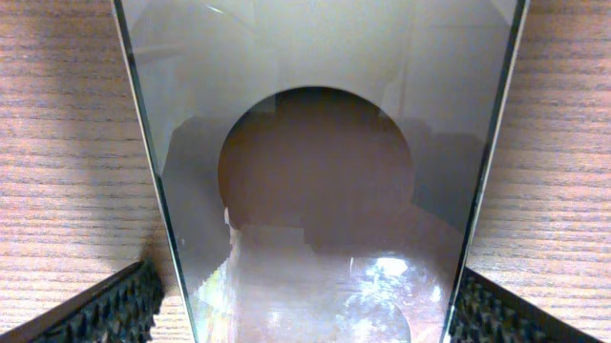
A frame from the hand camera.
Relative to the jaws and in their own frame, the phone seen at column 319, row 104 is 0.1 in right, 2.2 in up and 0.1 in back.
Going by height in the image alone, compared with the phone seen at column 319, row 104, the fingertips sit lower.
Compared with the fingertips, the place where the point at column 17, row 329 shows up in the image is lower.
